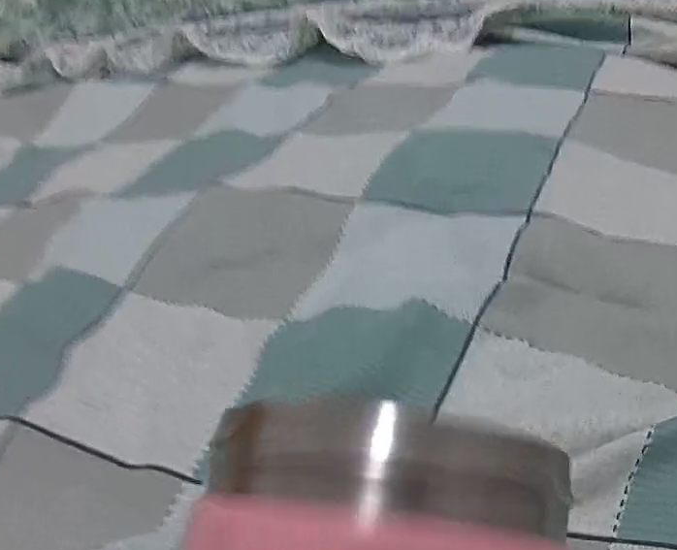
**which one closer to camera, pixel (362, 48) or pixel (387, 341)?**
Comparing pixel (362, 48) and pixel (387, 341), the smaller distance from the camera belongs to pixel (387, 341).

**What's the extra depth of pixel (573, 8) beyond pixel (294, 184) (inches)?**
Relative to pixel (294, 184), pixel (573, 8) is further back by 6.8in.

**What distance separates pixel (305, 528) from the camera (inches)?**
The range from the camera to pixel (305, 528) is 4.1in.

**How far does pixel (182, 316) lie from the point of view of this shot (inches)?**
The range from the camera to pixel (182, 316) is 14.0in.

